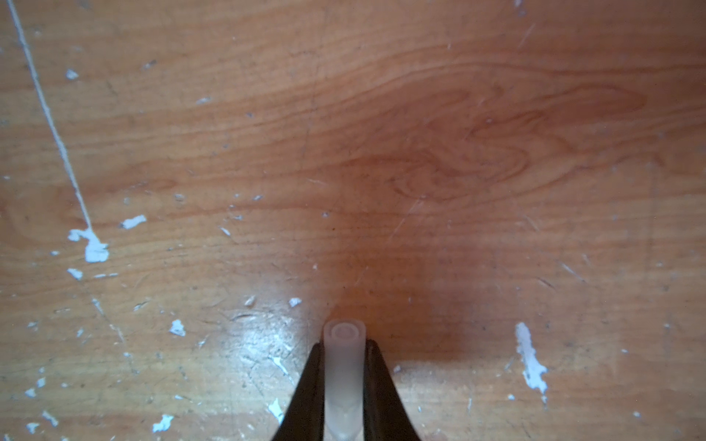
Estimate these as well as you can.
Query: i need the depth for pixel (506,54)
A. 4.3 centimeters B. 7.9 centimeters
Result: B
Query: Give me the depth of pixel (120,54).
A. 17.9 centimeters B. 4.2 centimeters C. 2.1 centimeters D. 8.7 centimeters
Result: D
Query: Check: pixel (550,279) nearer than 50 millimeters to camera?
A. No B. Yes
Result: A
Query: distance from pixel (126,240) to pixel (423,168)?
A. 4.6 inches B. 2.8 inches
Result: A
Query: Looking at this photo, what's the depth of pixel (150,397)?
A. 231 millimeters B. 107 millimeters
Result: B
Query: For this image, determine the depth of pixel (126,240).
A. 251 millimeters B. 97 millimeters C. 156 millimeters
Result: B
